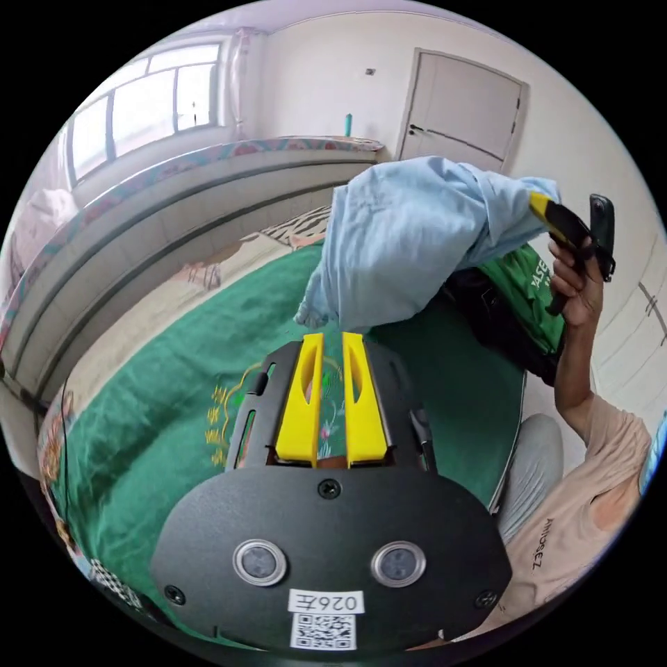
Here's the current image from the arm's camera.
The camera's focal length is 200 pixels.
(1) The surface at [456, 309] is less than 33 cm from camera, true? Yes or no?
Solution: No
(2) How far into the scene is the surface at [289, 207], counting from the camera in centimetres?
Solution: 162.3 cm
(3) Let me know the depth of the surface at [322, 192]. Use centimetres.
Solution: 179.9 cm
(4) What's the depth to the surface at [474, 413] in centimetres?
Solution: 40.4 cm
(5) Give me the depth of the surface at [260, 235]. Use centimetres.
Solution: 83.0 cm
